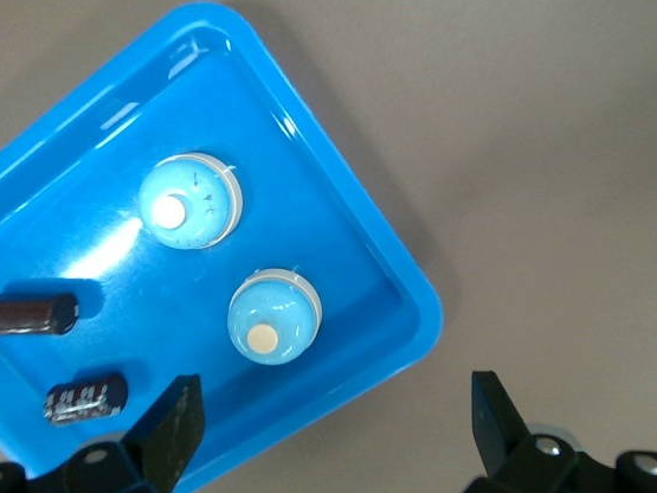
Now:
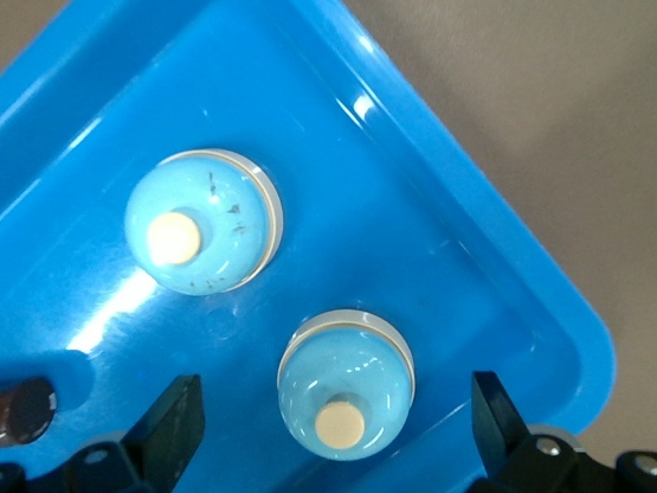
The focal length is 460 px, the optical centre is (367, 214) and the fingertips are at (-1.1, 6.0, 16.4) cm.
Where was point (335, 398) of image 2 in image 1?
[262, 322]
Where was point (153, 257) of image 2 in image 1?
[154, 222]
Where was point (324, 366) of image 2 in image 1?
[259, 302]
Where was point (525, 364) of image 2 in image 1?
[391, 319]
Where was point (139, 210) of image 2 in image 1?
[148, 191]
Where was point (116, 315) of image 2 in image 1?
[125, 258]
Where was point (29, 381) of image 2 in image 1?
[61, 295]
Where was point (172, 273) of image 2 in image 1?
[164, 233]
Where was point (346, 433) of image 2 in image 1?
[265, 344]
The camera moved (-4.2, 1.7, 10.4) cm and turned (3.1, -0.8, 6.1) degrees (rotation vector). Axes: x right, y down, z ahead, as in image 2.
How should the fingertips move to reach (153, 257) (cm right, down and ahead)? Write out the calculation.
Same point in image 1: (154, 222)
Lens distortion: small
With the camera's turn undone = (154, 222) rotated by (-3.1, 0.8, -6.1) degrees = (164, 269)
Parallax in y = 269 − 257 = 12 px
Pixels from centre = 269 − 214 = 55 px
Depth = (focal length × move down − pixels from centre × move ahead) ÷ parallax = (460 × 1.7 − 55 × 10.4) ÷ 12 = (782 − 572) ÷ 12 = 210 ÷ 12 = 17.5 cm
Right of the camera = (x − centre x) × depth ÷ focal length = (153 − 367) × 17.5 ÷ 460 = -8.1 cm
Down from the camera = (y − centre y) × depth ÷ focal length = (257 − 214) × 17.5 ÷ 460 = 1.6 cm
From the fingertips = (right, down, depth) − fingertips = (-8.1, 1.6, 17.5) − (-1.1, 6.0, 16.4) = (-7.0, -4.4, 1.1) cm
If I closed now, would that point be between the fingertips? no
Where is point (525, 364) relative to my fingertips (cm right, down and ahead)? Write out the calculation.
Same point in image 1: (391, 319)
Lens distortion: small
With the camera's turn undone = (391, 319) rotated by (-3.1, 0.8, -6.1) degrees = (410, 342)
Parallax in x = 410 − 525 = -115 px
Pixels from centre = 410 − 367 = 43 px
Depth = (focal length × move right − pixels from centre × move ahead) ÷ parallax = (460 × (-4.2) − 43 × 10.4) ÷ (-115) = (-1932 − 447.2) ÷ (-115) = -2379.2 ÷ (-115) = 20.7 cm
Right of the camera = (x − centre x) × depth ÷ focal length = (525 − 367) × 20.7 ÷ 460 = 7.1 cm
Down from the camera = (y − centre y) × depth ÷ focal length = (364 − 214) × 20.7 ÷ 460 = 6.8 cm
From the fingertips = (right, down, depth) − fingertips = (7.1, 6.8, 20.7) − (-1.1, 6.0, 16.4) = (8.2, 0.8, 4.3) cm
If I closed now, would that point be between the fingertips? no
